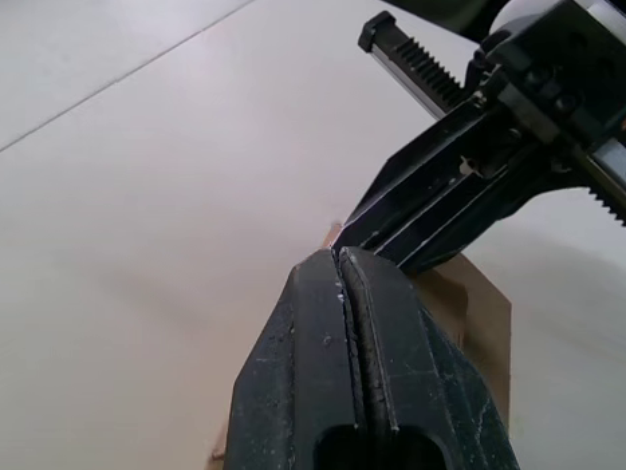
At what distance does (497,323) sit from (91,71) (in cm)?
30.2

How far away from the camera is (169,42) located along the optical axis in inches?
15.61

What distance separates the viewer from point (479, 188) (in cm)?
13.6

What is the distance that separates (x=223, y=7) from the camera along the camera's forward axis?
467 millimetres

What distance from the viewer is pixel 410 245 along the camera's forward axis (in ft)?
0.418

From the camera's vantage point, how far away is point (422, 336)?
69 millimetres

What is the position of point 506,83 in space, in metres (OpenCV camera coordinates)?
(0.049, -0.038, 0.134)

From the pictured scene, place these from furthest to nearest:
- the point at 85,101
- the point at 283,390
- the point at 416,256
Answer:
the point at 85,101 > the point at 416,256 > the point at 283,390

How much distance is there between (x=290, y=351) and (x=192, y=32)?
0.405m

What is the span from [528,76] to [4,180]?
0.233 m

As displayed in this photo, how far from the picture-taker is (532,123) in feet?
0.445

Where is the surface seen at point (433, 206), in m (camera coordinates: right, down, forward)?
(0.030, -0.007, 0.132)

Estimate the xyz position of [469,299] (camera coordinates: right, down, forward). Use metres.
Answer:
(0.045, 0.018, 0.153)

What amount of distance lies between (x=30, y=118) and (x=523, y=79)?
0.864ft

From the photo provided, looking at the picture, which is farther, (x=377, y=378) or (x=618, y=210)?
(x=618, y=210)

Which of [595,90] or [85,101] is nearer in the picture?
[595,90]

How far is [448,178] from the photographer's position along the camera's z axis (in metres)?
0.135

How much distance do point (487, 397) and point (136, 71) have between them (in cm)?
34.8

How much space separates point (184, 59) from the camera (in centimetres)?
38.6

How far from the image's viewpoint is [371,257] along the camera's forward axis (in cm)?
8.7

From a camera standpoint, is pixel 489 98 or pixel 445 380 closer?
pixel 445 380

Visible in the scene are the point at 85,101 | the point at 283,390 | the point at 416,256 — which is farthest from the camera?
the point at 85,101

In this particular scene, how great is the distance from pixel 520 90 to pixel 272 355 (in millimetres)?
101
